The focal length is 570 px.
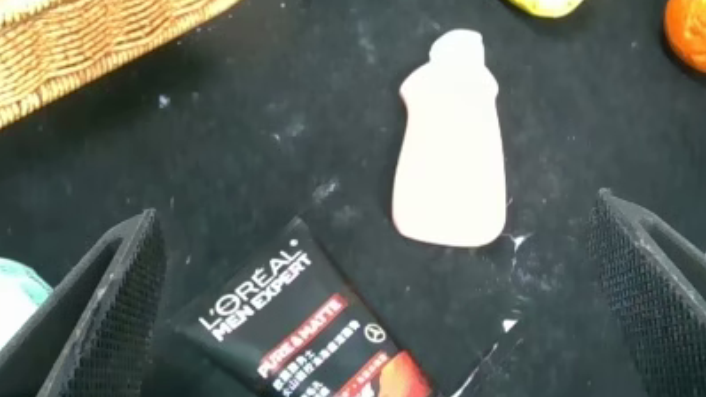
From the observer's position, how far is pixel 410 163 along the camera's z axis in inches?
10.83

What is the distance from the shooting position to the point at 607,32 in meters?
0.376

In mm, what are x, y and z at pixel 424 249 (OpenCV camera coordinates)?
(35, 25, 286)

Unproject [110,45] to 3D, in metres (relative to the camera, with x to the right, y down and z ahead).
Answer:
(-0.110, -0.070, 0.261)

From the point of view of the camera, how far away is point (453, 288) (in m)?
0.282

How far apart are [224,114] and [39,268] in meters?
0.110

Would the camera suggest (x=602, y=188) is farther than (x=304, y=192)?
Yes

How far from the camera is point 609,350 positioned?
0.292 metres

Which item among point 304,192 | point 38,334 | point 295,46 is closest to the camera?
point 38,334

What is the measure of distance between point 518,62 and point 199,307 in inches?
9.10

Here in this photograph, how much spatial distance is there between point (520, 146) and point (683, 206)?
10.8 centimetres

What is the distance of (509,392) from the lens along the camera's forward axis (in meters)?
0.269

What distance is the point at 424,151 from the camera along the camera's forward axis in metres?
0.276

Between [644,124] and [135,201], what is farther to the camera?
[644,124]

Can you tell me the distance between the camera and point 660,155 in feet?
1.154

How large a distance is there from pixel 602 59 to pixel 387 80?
14.6 cm

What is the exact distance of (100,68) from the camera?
0.879 ft

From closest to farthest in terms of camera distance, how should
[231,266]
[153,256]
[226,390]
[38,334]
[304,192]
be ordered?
[38,334], [153,256], [226,390], [231,266], [304,192]

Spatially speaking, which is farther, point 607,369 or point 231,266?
point 607,369

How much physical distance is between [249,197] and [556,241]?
0.163 m

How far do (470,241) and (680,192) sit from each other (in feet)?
0.515

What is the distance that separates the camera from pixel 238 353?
0.749ft

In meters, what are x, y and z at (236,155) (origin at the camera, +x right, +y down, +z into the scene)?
(-0.056, -0.021, 0.276)
